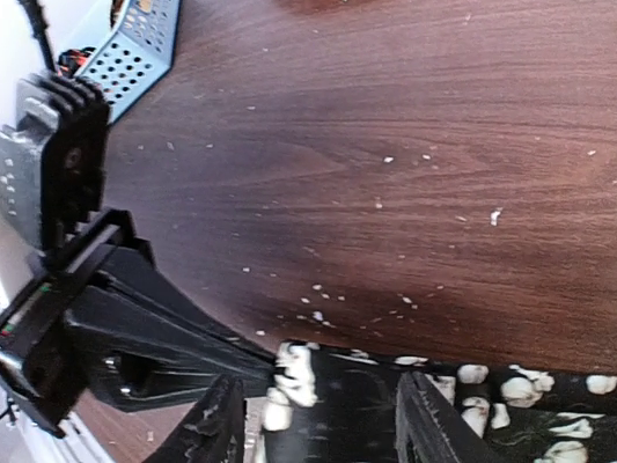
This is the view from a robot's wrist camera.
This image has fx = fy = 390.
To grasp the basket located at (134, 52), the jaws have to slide left.
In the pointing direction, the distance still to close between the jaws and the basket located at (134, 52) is 33.7 cm.
